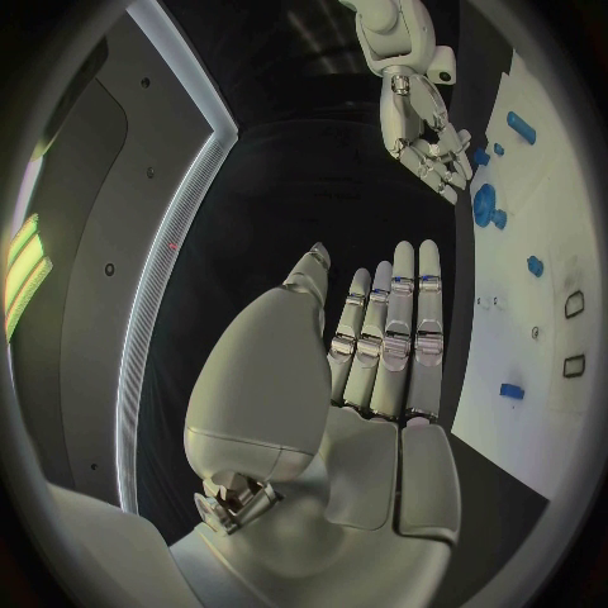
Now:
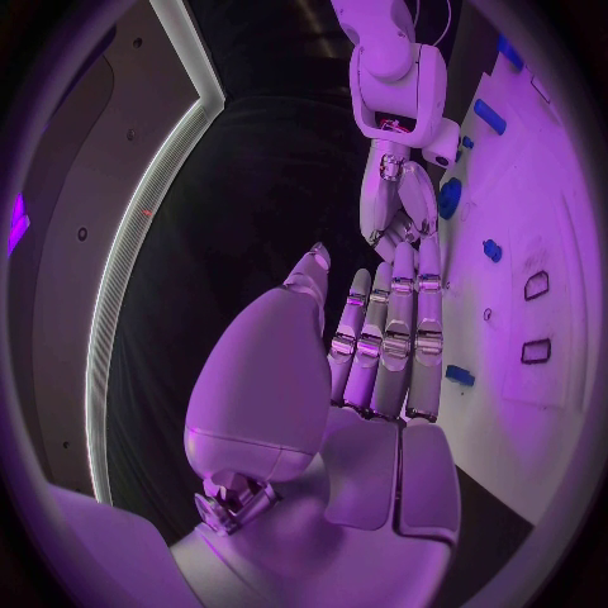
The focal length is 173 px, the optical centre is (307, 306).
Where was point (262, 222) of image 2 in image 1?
[290, 247]
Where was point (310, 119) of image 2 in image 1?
[325, 138]
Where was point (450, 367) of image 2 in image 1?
[504, 386]
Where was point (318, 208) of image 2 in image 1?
[345, 227]
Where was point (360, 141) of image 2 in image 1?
[377, 152]
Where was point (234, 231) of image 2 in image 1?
[262, 258]
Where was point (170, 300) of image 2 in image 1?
[200, 331]
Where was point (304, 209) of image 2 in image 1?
[331, 230]
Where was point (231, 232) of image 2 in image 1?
[258, 260]
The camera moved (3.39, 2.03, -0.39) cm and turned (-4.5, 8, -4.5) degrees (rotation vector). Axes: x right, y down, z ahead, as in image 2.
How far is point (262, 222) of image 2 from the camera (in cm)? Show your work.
Same point in image 1: (290, 247)
Lens distortion: too large to triangulate
Estimated depth ≈ 65.1 cm
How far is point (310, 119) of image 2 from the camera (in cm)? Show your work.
Same point in image 1: (325, 138)
Lens distortion: small
Corrected for the turn = (325, 138) rotated by (4.5, -8, 4.5) degrees = (316, 113)
Parallax in x = 316 - 310 = 6 px, too small to triangulate
Estimated depth ≈ 69.6 cm
